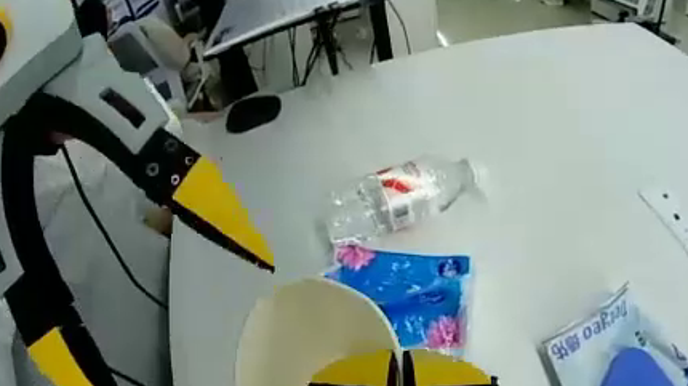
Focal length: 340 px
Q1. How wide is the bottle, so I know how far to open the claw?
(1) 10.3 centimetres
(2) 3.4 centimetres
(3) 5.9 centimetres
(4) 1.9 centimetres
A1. (3)

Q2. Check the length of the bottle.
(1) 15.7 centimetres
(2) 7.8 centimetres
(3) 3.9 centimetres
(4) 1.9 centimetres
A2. (1)

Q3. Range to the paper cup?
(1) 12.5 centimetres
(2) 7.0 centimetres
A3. (1)

